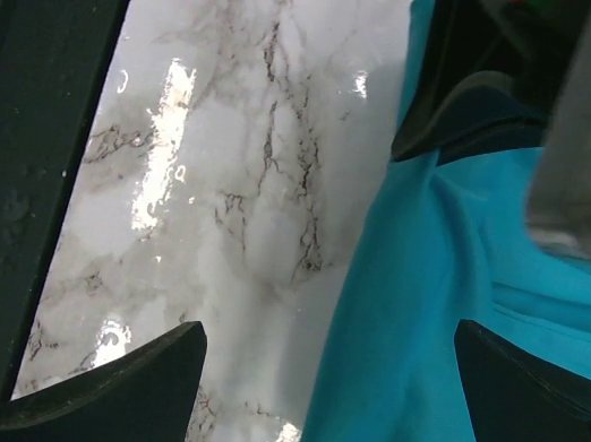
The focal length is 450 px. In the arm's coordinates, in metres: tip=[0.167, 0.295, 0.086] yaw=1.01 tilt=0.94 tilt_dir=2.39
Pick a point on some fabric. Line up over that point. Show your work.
Fabric: at (447, 254)
Spot straight below the gripper: (296, 319)
Error right in the image ≈ 0.067 m
Error up in the image ≈ 0.030 m
Image right, in the arm's axes = (cos(yaw), sin(yaw)) = (cos(1.01), sin(1.01)) = (0.532, 0.847)
Image up, in the arm's axes = (-sin(yaw), cos(yaw)) = (-0.847, 0.532)
Move = error right * image right + error up * image up = 0.067 * (0.532, 0.847) + 0.030 * (-0.847, 0.532) = (0.010, 0.073) m
Target = tip + move = (0.167, 0.295) + (0.010, 0.073) = (0.177, 0.368) m
Distance to move = sqrt(0.010^2 + 0.073^2) = 0.074 m
Lined up before moving (within 0.02 m)? 0.074 >= 0.02, so no
